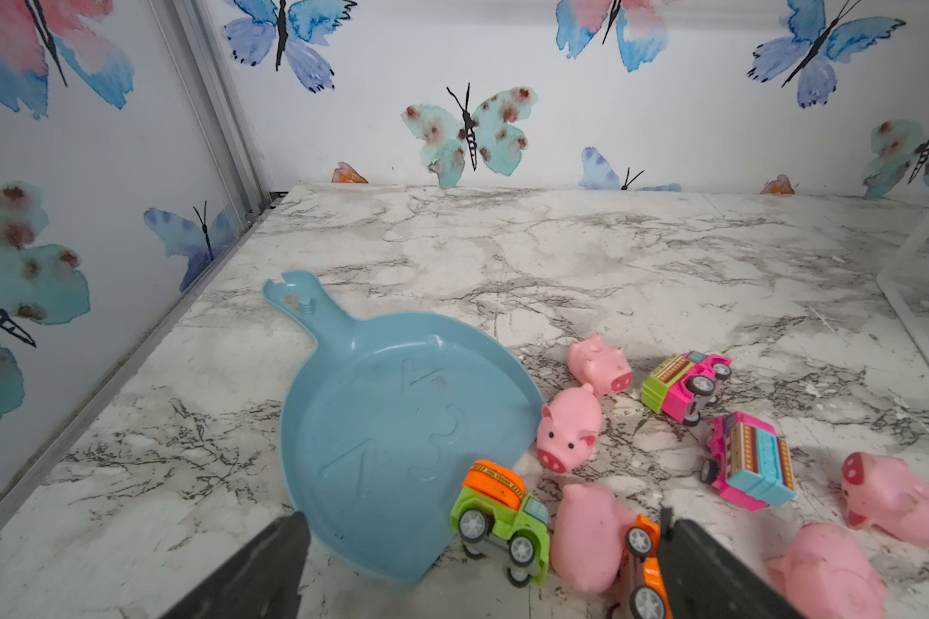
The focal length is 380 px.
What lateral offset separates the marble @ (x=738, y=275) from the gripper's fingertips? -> 238mm right.
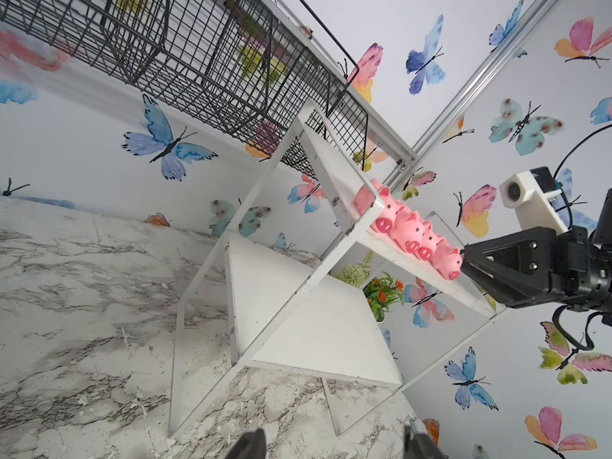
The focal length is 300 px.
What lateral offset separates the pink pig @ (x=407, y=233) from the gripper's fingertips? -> 64mm right.
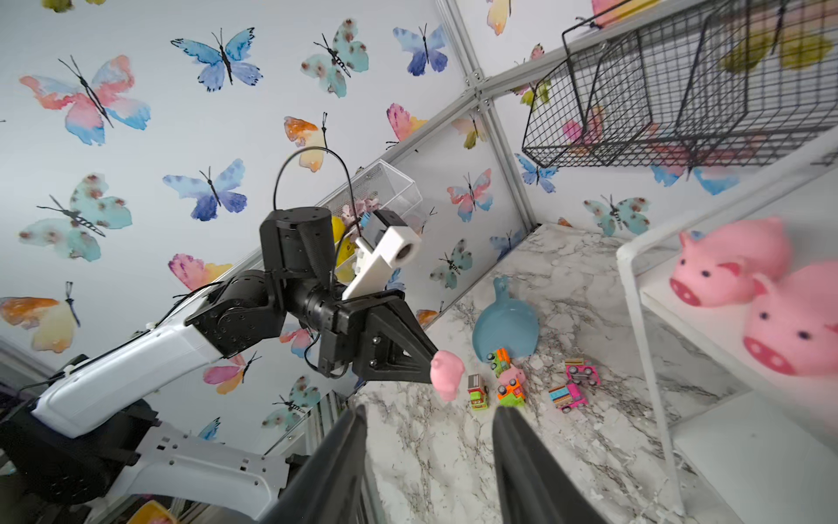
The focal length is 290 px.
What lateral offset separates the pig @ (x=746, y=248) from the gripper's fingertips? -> 149mm right.
